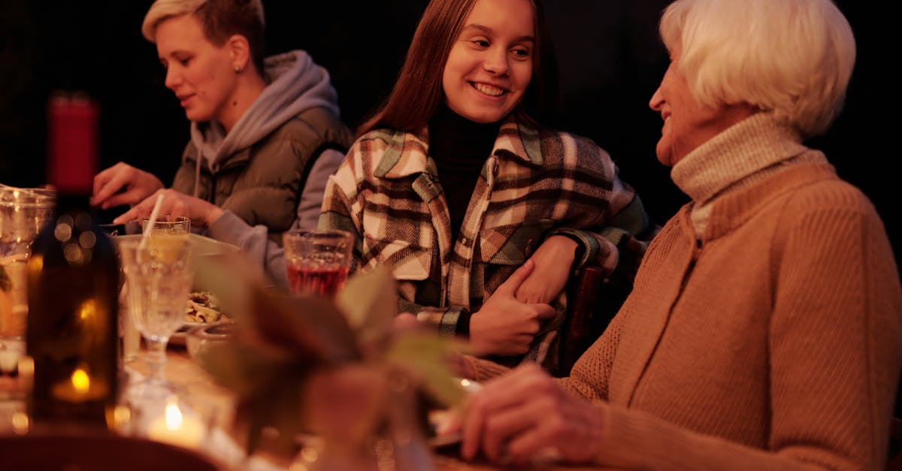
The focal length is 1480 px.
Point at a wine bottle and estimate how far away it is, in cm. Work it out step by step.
Location: (74, 282)
Opposite edges: (71, 95), (74, 423)
Apparent size = √((74 - 71)² + (423 - 95)²) = 328 px
Actual size ≈ 30.6 cm
Depth = focal length × actual size / apparent size = 1480 × 30.6 / 328 = 138.1 cm
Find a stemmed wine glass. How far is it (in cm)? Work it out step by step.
Location: (157, 299)
Opposite edges: (155, 396), (157, 237)
Apparent size = √((157 - 155)² + (396 - 237)²) = 159 px
Actual size ≈ 16.3 cm
Depth = focal length × actual size / apparent size = 1480 × 16.3 / 159 = 151.7 cm
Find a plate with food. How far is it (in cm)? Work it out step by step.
Location: (199, 314)
Opposite edges: (170, 342), (216, 299)
Apparent size = √((216 - 170)² + (342 - 299)²) = 63 px
Actual size ≈ 8.2 cm
Depth = focal length × actual size / apparent size = 1480 × 8.2 / 63 = 192.6 cm
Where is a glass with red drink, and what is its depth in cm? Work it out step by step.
Location: (317, 260)
Opposite edges: (288, 281), (352, 236)
Apparent size = √((352 - 288)² + (281 - 236)²) = 78 px
Actual size ≈ 8.3 cm
Depth = focal length × actual size / apparent size = 1480 × 8.3 / 78 = 157.5 cm
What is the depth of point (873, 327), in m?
1.484
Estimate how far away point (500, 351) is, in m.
2.175
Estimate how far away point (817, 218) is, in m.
1.539
